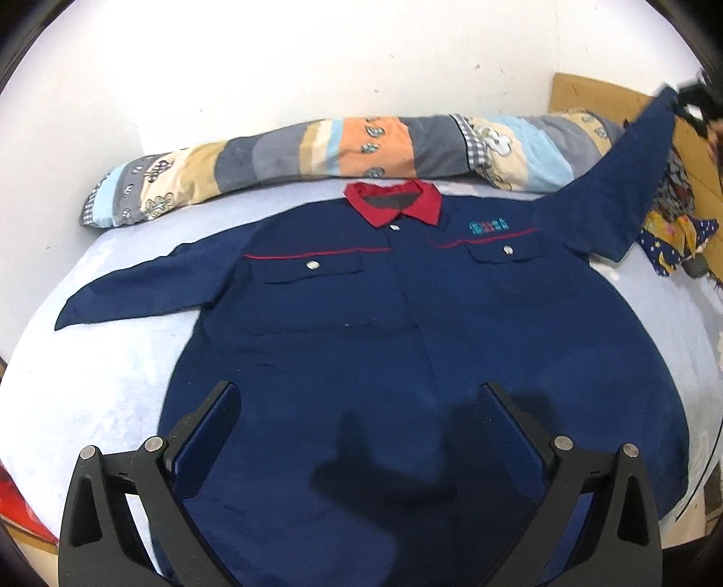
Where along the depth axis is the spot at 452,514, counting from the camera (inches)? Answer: Maybe 5.1 in.
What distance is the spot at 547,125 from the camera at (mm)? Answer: Roughly 542 mm.
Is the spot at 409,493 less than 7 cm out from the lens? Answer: No.
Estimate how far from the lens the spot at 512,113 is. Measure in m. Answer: Roughly 0.902 m from the viewpoint.
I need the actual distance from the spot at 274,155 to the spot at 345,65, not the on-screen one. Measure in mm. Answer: Best guess: 646 mm.
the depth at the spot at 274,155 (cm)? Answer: That's 56.9 cm.
